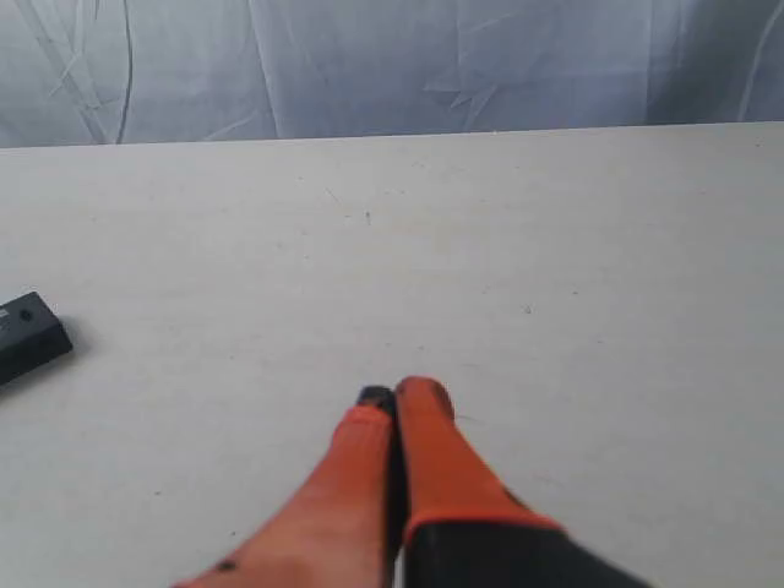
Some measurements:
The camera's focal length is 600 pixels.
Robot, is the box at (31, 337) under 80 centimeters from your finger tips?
yes
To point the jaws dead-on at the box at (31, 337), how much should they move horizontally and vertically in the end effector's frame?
23.0 centimeters left; 10.5 centimeters down
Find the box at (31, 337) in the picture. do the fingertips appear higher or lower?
lower
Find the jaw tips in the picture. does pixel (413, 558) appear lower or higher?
lower
